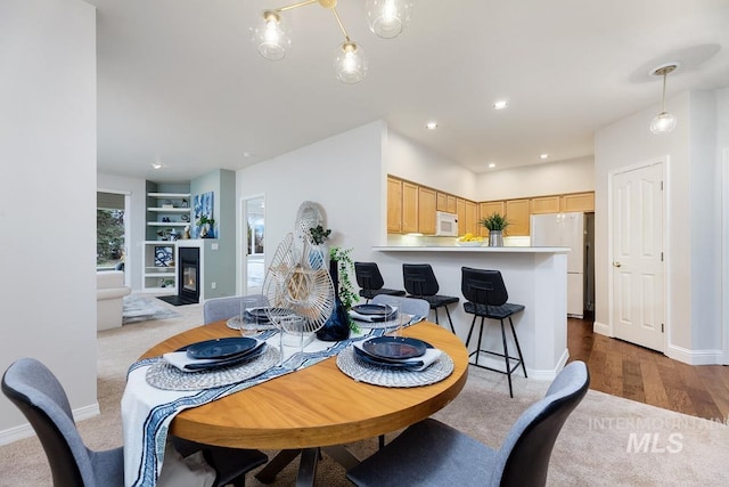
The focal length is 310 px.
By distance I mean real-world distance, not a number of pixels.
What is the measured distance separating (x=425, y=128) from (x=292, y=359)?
3.65m

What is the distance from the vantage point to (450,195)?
537 centimetres

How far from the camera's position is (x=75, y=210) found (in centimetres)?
192

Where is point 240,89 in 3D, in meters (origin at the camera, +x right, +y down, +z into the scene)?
(-1.19, -1.48, 2.99)

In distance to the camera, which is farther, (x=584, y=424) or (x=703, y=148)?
(x=703, y=148)

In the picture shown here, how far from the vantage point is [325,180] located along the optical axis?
174 inches

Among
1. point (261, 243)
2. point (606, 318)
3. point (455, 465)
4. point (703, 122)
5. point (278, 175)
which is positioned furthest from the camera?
point (261, 243)

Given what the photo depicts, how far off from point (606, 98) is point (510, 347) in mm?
2704

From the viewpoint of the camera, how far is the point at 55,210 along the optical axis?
1856mm

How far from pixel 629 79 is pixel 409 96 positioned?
1.97 m

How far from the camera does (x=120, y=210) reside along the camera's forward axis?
686 centimetres

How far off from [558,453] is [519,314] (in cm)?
120

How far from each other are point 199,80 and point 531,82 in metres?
3.05

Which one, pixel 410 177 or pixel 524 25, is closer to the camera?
pixel 524 25

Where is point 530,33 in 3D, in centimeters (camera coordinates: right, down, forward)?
(118, -149, 221)

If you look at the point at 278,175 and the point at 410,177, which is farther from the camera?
the point at 278,175

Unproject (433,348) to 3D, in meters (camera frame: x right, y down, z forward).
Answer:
(0.24, 0.37, 1.09)

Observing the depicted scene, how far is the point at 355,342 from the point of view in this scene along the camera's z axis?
121 centimetres

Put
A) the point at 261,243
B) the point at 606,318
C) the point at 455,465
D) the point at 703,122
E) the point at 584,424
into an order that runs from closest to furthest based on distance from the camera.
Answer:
the point at 455,465
the point at 584,424
the point at 703,122
the point at 606,318
the point at 261,243

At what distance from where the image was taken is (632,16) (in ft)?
6.68

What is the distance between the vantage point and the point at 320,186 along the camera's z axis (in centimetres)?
449

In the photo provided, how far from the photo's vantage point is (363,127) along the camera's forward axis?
391cm

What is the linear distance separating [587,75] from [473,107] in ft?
3.34
